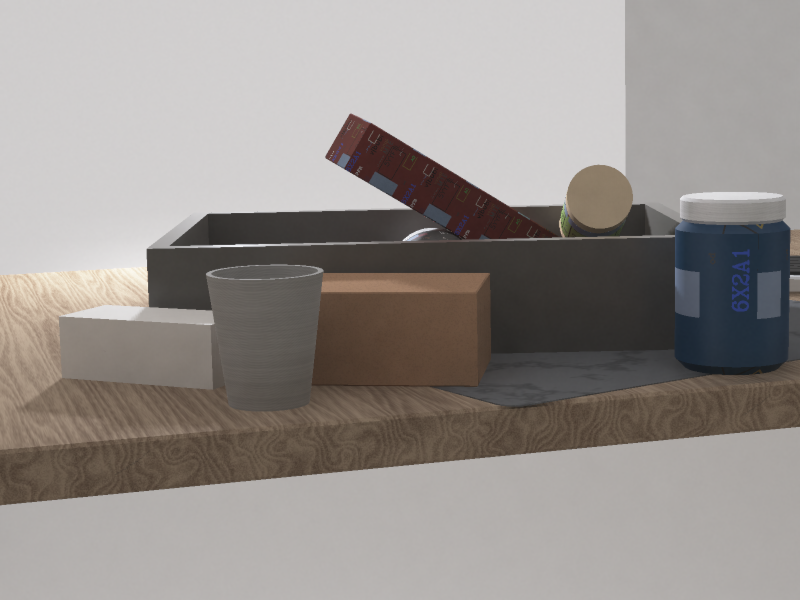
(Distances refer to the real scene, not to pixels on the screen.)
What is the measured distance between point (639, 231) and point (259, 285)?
1.641 feet

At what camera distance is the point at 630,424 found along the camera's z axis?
3.030ft

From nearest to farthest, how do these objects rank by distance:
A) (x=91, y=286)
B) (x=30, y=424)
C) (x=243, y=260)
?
1. (x=30, y=424)
2. (x=243, y=260)
3. (x=91, y=286)

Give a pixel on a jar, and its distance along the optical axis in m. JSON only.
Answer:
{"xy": [732, 283], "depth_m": 0.954}

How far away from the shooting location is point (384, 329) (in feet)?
3.122

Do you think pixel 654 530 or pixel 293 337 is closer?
pixel 293 337

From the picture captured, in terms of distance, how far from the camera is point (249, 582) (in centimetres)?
309.0

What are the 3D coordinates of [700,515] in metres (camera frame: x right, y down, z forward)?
(0.656, 0.470, 3.477)

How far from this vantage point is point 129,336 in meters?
0.982

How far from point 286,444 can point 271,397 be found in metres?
0.041

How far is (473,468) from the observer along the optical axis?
12.871ft

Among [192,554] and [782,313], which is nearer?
[782,313]

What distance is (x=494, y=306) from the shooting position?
105.2 cm

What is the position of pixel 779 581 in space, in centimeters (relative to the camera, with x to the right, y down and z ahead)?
(72.1, 53.5, 302.9)

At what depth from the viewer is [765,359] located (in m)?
0.963

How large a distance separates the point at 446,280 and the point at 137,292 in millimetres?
474

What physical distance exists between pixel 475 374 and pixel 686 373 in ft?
0.439

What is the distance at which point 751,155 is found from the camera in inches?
221.67

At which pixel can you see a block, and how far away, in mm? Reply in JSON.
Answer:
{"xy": [141, 346], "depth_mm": 979}
